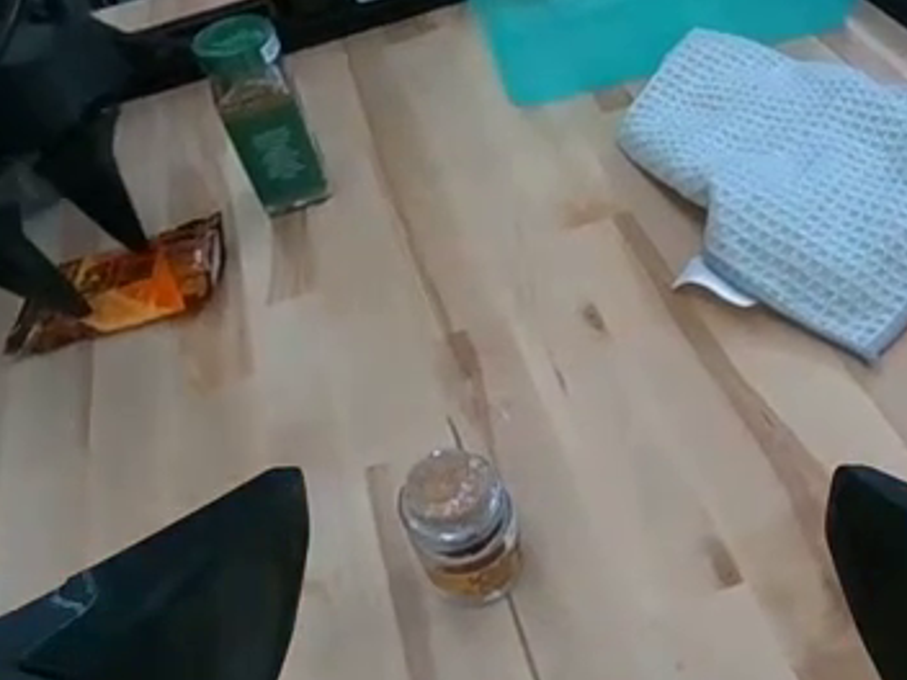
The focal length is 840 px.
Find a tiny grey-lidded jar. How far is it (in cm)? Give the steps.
Pixel: (457, 513)
Endpoints: (415, 550), (512, 502)
Size in the image = √((512 - 415)² + (550 - 502)²) = 108 px
Actual size ≈ 3.9 cm
Depth = focal length × actual size / size in the image = 840 × 3.9 / 108 = 30.3 cm
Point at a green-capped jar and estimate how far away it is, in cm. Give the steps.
Pixel: (235, 47)
Endpoints: (225, 18), (301, 207)
Size in the image = √((301 - 225)² + (207 - 18)²) = 204 px
Actual size ≈ 11.2 cm
Depth = focal length × actual size / size in the image = 840 × 11.2 / 204 = 46.1 cm
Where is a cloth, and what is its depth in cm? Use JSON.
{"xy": [836, 166], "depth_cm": 42.5}
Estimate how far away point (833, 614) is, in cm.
30.7
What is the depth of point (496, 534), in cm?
30.3
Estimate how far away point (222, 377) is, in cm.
43.5
